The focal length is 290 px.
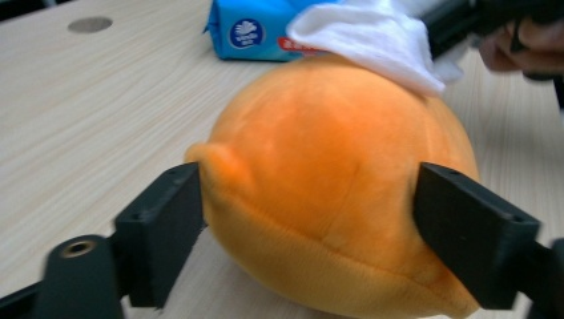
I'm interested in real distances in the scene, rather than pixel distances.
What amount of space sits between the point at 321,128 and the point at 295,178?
18mm

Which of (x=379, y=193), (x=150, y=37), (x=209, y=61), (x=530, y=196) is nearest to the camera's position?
(x=379, y=193)

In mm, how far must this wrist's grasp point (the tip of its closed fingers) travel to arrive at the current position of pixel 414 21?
84

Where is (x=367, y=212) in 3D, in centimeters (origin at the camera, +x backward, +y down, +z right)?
(-9.0, 1.6, 2.7)

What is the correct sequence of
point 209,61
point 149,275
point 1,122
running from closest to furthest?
1. point 149,275
2. point 1,122
3. point 209,61

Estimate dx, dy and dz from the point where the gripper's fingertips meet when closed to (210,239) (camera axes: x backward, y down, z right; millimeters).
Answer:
(-57, 40, -52)

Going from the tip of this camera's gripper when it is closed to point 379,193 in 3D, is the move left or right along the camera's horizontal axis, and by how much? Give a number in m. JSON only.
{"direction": "right", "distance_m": 0.020}

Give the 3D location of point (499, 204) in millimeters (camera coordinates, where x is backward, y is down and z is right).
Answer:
(-67, 10, 51)

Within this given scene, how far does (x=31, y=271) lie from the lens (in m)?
0.153

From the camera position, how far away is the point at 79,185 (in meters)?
0.192

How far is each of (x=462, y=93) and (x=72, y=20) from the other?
0.464m

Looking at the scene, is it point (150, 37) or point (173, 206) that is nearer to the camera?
point (173, 206)

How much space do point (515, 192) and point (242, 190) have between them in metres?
0.216

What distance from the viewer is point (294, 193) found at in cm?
8.7

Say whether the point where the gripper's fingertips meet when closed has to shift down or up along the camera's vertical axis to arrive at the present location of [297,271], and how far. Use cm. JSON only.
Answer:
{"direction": "down", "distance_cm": 2.9}

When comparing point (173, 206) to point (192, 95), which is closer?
point (173, 206)

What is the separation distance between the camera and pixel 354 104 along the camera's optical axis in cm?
9.3

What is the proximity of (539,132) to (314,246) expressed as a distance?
275 mm

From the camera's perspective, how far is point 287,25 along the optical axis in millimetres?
280

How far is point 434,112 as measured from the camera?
0.386ft

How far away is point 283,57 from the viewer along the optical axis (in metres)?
0.303

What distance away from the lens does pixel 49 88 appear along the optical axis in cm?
26.3

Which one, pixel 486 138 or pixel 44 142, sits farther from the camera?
pixel 486 138

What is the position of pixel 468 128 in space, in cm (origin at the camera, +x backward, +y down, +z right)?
(-25.4, -2.8, 16.5)

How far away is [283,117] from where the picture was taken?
94 mm

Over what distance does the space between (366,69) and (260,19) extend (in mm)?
191

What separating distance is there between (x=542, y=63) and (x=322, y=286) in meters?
0.192
